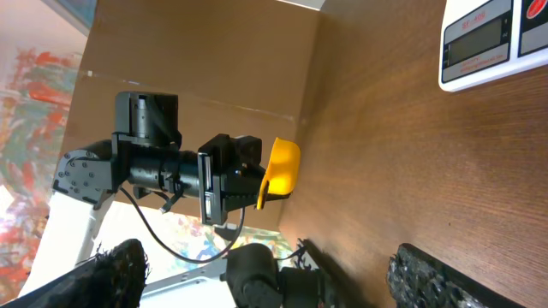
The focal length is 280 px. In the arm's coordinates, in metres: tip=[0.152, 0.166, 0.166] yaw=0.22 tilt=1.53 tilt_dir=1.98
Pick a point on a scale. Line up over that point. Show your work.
Scale: at (493, 47)
Where the gripper would land: right of the image
Gap right in the image ~ 0.066 m (measured in the arm's xy plane; from this camera angle, the point appears left of the landing spot)
Gap up in the image ~ 0.170 m
Image right, in the arm's axes = (cos(yaw), sin(yaw)) = (cos(0.22), sin(0.22)) = (0.976, 0.218)
Image up, in the arm's axes = (-sin(yaw), cos(yaw)) = (-0.218, 0.976)
Move = gap right * image right + gap up * image up = 0.066 * (0.976, 0.218) + 0.170 * (-0.218, 0.976) = (0.027, 0.180) m
Goal = tip + move = (0.152, 0.166) + (0.027, 0.180) = (0.179, 0.346) m
Length of the move = sqrt(0.027**2 + 0.180**2) = 0.182 m
Lined up before moving (within 0.02 m)? 0.182 >= 0.02, so no
